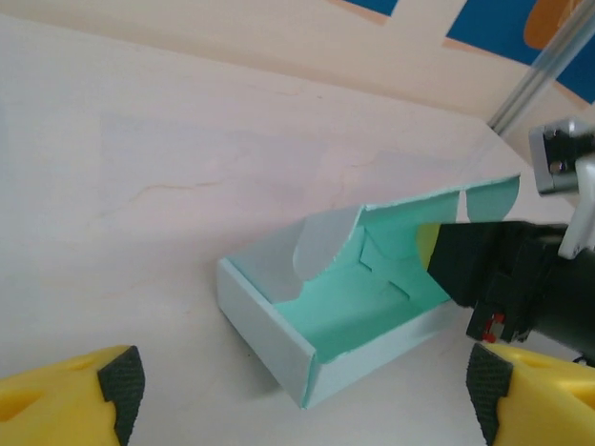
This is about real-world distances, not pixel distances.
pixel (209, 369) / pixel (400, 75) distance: 631 millimetres
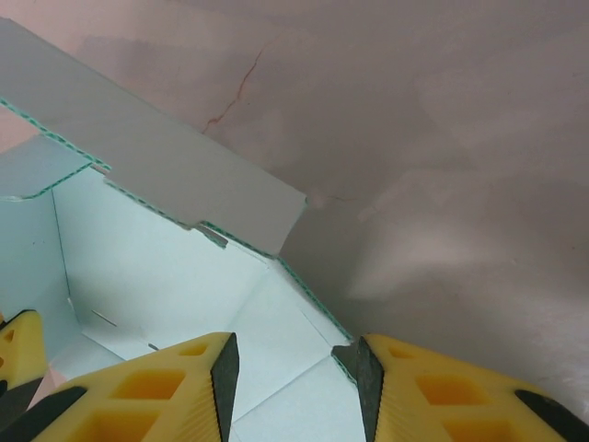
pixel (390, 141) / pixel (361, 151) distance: 11 millimetres
